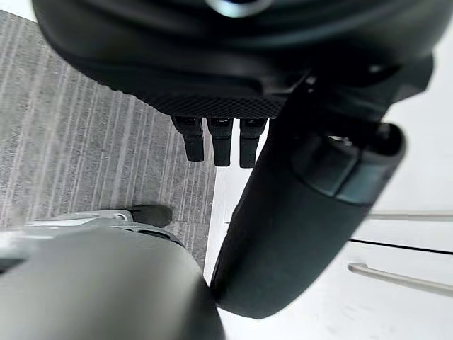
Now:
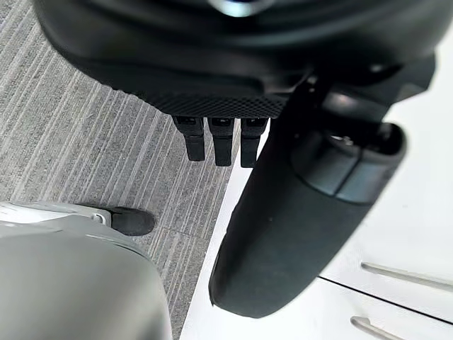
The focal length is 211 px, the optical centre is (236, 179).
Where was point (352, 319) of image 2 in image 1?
[349, 266]
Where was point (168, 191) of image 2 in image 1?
[158, 183]
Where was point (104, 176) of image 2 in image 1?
[90, 178]
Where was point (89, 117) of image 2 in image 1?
[61, 120]
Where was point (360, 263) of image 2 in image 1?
hidden
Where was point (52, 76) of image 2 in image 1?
[14, 85]
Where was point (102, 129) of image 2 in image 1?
[77, 131]
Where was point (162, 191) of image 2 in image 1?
[152, 184]
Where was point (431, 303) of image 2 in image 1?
[422, 237]
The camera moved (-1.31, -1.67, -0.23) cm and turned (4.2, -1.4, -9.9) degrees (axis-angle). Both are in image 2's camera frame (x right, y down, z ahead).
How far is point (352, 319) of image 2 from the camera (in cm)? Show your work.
Same point in image 1: (349, 266)
Lens distortion: small
Corrected for the turn = (349, 266) rotated by (-4.2, 1.4, 9.9) degrees = (341, 306)
Shift in y = 306 - 319 = -13 px
Pixels from centre = 306 - 179 = 127 px
Depth = (focal length * move down - pixels from centre * move ahead) / shift = (211 * (-1.67) - 127 * (-0.23)) / (-13) = (-352.37 - (-29.21)) / (-13) = -323.16 / (-13) = 24.9 cm
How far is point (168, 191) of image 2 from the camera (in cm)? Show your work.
Same point in image 1: (158, 183)
Lens distortion: small
Corrected for the turn = (158, 183) rotated by (-4.2, 1.4, 9.9) degrees = (163, 185)
Shift in y = 185 - 191 = -6 px, too small to triangulate
Depth by eye ~ 60.6 cm
